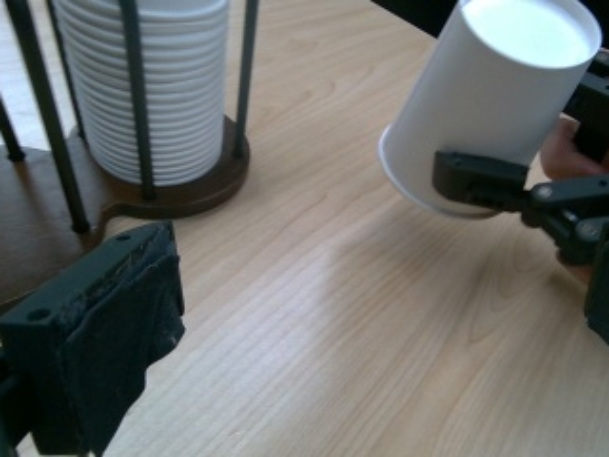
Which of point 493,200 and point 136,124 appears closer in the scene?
point 493,200

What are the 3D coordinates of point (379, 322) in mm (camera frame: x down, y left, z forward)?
(52, -41, 223)

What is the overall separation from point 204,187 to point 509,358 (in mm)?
201

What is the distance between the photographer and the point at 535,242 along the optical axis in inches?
11.39

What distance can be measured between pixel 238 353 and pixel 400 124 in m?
0.138

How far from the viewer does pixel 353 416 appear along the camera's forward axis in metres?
0.188

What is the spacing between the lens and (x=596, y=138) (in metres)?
0.204

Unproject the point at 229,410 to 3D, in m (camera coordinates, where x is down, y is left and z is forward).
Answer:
(0.079, 0.032, 0.182)

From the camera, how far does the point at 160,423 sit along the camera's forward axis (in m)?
0.175

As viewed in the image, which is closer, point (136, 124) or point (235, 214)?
point (136, 124)

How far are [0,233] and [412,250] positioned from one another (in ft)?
0.722

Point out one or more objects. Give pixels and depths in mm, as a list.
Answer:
- cup [493,94]: 162 mm

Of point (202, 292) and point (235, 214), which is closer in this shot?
point (202, 292)

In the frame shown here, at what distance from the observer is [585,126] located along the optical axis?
20.8 cm

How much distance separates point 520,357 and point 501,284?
0.050 m

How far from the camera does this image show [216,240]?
9.47 inches

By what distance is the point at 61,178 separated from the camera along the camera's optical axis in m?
0.192

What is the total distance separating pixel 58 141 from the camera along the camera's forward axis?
0.588 ft
